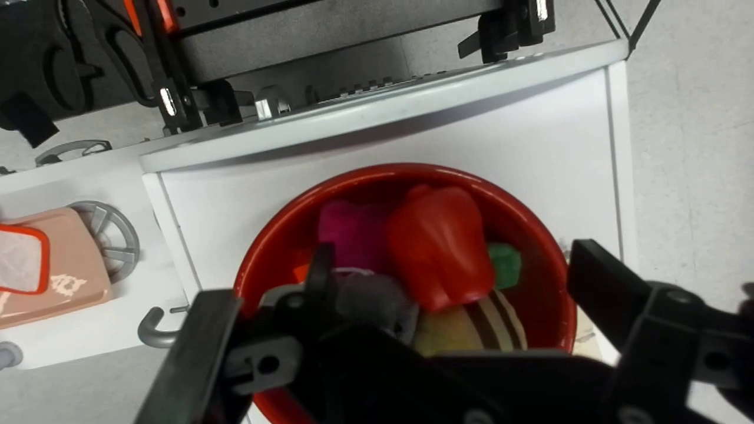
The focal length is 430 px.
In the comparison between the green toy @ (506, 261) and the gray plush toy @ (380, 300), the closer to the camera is the gray plush toy.
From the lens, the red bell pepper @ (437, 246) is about 6.6 inches away.
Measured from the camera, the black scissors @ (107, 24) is 12.5 inches away.
